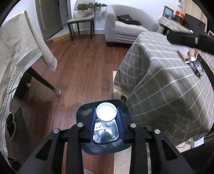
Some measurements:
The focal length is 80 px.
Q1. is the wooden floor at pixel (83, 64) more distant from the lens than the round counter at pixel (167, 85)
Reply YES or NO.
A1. YES.

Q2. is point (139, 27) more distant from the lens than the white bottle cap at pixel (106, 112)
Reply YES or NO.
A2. YES.

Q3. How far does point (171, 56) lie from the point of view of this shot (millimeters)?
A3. It's about 176 mm away.

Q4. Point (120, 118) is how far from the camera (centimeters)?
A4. About 9.6 cm.

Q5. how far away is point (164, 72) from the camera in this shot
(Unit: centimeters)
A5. Estimated at 13.0 cm.

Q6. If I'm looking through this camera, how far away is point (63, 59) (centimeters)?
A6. That's 94.1 cm.

